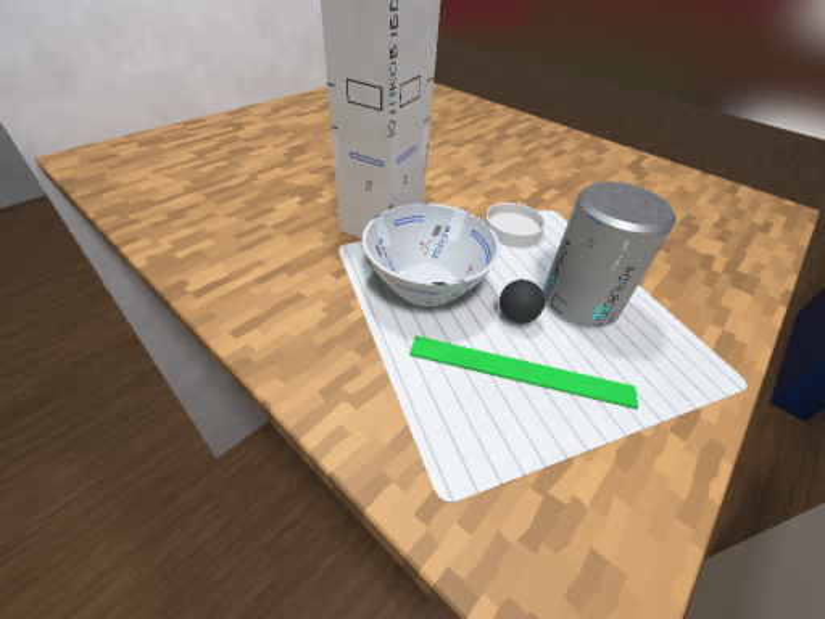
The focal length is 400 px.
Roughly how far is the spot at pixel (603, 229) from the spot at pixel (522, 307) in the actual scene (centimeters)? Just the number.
8.6

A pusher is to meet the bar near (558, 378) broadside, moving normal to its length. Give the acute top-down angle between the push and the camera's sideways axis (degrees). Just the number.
79

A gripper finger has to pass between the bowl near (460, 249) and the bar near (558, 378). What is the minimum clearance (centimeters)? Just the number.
3.2

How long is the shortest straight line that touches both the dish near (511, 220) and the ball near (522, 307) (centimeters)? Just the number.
9.2

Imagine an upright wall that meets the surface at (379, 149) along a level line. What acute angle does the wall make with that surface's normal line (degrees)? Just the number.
90

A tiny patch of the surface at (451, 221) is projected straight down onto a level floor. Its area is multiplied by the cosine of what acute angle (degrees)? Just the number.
67

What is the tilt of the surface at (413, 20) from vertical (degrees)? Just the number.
0

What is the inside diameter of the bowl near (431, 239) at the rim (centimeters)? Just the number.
11.8

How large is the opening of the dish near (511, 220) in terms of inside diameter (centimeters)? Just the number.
6.5

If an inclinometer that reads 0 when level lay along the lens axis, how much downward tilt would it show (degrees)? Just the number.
45

